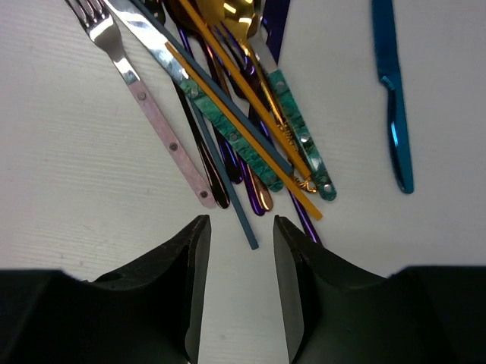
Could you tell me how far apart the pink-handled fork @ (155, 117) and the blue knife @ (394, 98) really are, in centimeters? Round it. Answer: 20 centimeters
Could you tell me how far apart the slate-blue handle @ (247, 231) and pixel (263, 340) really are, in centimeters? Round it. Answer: 11 centimeters
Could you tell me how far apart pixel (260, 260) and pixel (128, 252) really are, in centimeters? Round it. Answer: 11 centimeters
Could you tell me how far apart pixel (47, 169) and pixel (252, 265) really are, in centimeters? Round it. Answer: 19 centimeters
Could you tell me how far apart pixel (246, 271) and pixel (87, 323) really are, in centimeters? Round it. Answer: 23 centimeters
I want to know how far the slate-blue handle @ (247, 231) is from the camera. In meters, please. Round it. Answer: 0.25 meters
